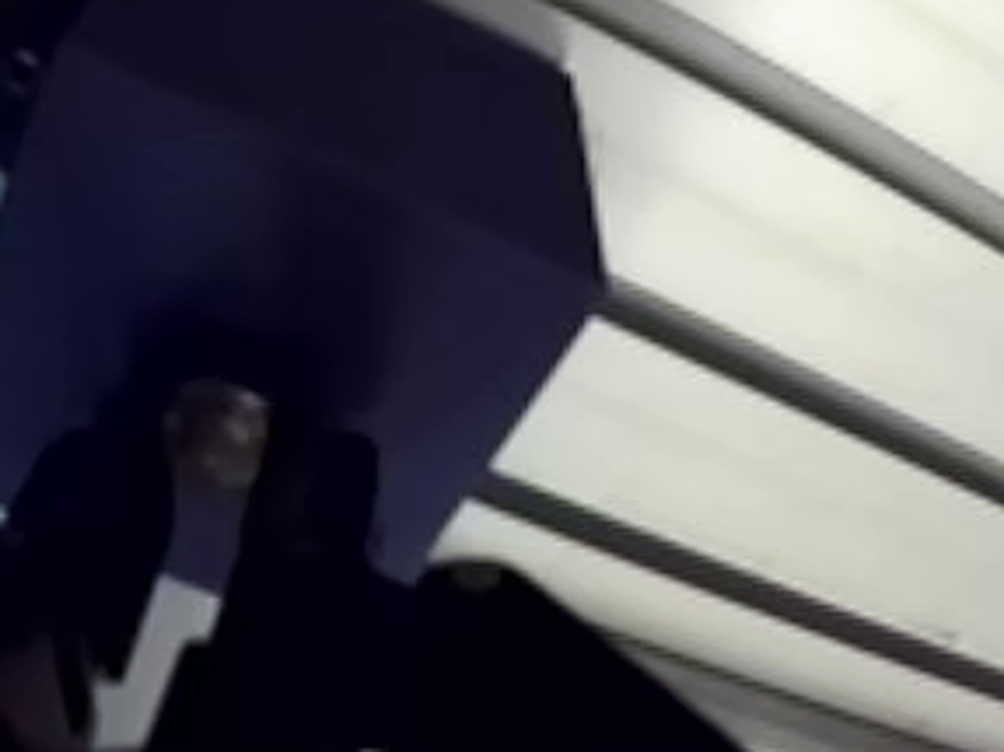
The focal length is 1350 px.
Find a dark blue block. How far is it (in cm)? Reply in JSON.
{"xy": [295, 211], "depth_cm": 16.6}
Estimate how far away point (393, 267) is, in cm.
17.0
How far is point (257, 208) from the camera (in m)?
0.166
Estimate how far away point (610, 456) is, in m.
0.273
